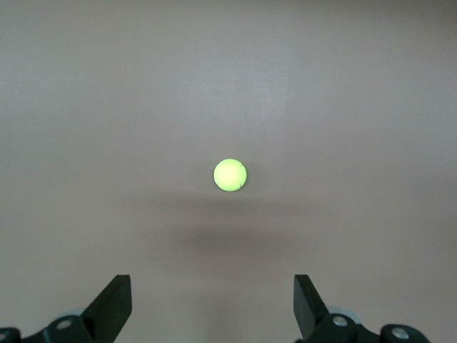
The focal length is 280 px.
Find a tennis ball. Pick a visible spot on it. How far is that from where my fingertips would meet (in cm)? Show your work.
Where the fingertips would meet: at (213, 279), depth ≈ 16.4 cm
Tennis ball: at (230, 174), depth ≈ 54.3 cm
Forward = object depth - fingertip depth = 54.3 - 16.4 = 37.9 cm
Right of the fingertips ≈ 1.1 cm
Down from the fingertips ≈ -6.2 cm
Straight-line distance = √(forward² + right² + down²) = √(37.9² + 1.1² + (-6.2)²) = 38.4 cm
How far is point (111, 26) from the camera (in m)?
0.561
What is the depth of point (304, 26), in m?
0.549
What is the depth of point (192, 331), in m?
0.648
